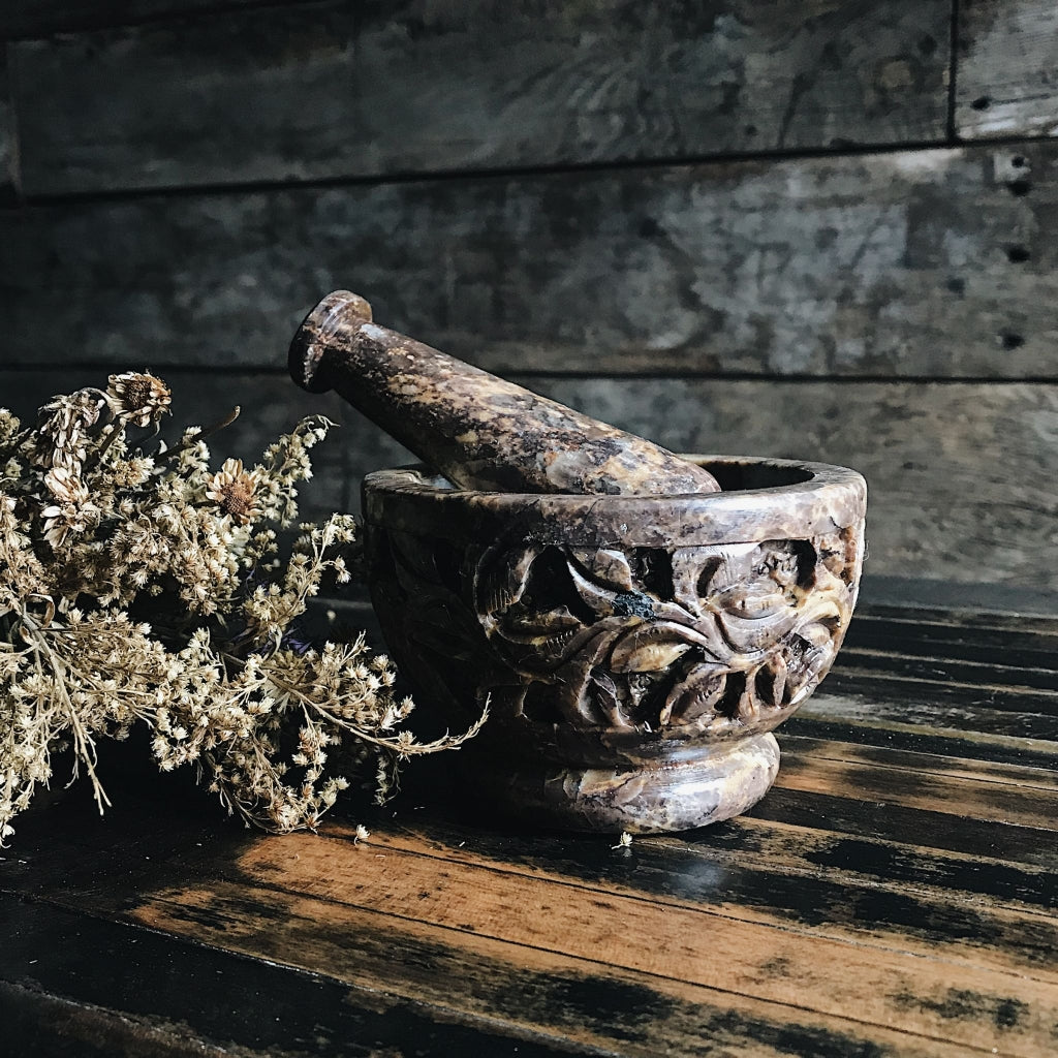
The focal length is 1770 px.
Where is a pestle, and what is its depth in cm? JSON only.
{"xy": [474, 413], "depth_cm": 37.8}
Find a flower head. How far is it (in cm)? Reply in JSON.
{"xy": [66, 430], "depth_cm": 33.7}
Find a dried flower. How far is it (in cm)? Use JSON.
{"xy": [234, 491], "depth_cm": 35.9}
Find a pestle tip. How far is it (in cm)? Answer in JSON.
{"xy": [321, 336], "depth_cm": 40.0}
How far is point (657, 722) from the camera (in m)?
0.340
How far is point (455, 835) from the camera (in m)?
0.355
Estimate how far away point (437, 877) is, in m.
0.336
